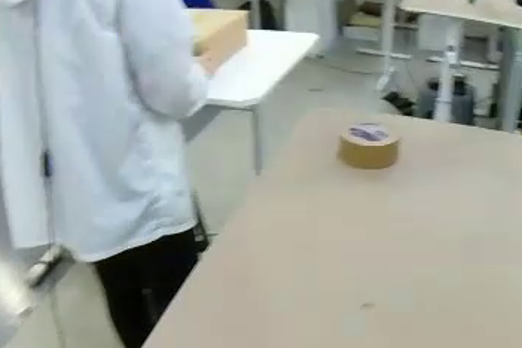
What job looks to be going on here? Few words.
Handling or packing a cardboard box
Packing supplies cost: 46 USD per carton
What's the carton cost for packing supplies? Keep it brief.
46 USD per carton
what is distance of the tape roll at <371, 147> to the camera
92.1 centimetres
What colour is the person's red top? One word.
White
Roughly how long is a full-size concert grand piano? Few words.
About 2.7 metres
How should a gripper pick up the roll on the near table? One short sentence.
Grip it across its outer sides and lift straight up.
